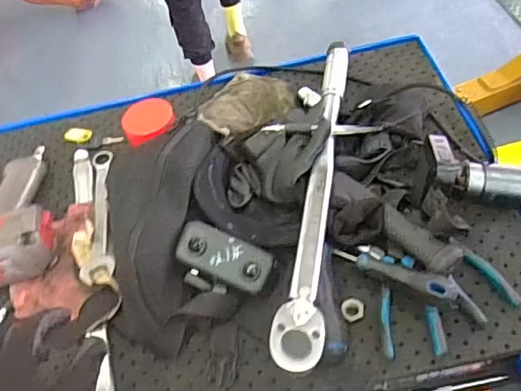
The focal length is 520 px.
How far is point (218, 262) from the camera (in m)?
0.512
